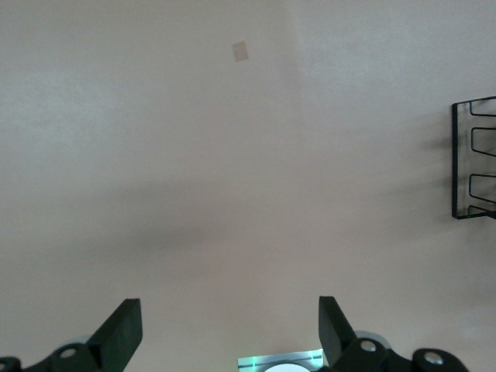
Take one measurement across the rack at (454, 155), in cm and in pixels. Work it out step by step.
Real size ≈ 22.7 cm
Edge pixels: (473, 100), (473, 217)
Apparent size = 217 − 100 = 117 px
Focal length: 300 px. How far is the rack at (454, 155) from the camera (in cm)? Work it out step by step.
Distance = focal length × real size / apparent size = 300 × 22.7 / 117 = 58.2 cm
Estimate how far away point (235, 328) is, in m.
0.655
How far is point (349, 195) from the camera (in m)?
0.587
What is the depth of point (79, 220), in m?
0.595
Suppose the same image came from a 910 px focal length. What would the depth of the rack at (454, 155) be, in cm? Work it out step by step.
Distance = focal length × real size / apparent size = 910 × 22.7 / 117 = 176.6 cm
